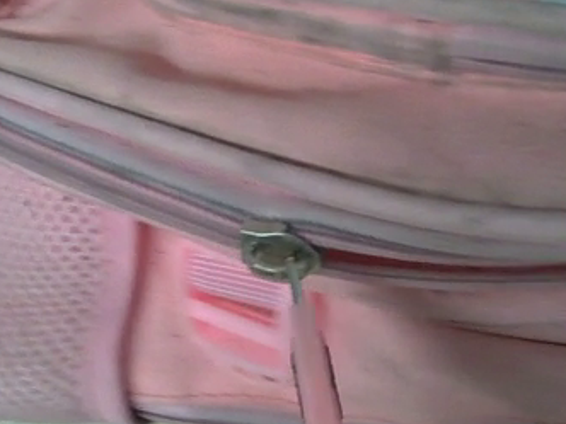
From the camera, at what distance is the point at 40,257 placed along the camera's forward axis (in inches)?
6.62

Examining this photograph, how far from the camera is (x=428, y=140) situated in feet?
0.461

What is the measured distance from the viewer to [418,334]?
144 millimetres

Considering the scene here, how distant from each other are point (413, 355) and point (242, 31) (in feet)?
0.270

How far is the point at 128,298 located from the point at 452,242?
0.079 meters

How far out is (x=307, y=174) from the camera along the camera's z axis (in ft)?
0.464

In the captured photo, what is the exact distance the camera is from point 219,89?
0.495ft

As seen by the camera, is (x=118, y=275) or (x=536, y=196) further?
(x=118, y=275)

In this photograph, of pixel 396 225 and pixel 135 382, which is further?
pixel 135 382

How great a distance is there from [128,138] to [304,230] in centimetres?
4.4

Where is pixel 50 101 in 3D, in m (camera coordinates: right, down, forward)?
(-0.052, -0.024, 0.158)

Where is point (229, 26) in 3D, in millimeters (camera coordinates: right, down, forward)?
(-12, -42, 157)

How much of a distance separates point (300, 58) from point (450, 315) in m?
0.067

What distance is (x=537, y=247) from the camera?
0.133 metres

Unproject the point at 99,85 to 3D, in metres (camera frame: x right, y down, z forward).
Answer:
(-0.040, -0.028, 0.155)

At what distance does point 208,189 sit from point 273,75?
29 mm

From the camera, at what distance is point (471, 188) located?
135 millimetres

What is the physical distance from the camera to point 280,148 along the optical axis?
0.144 meters

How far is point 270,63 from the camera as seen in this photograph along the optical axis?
0.507 feet

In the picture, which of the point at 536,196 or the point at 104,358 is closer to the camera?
the point at 536,196
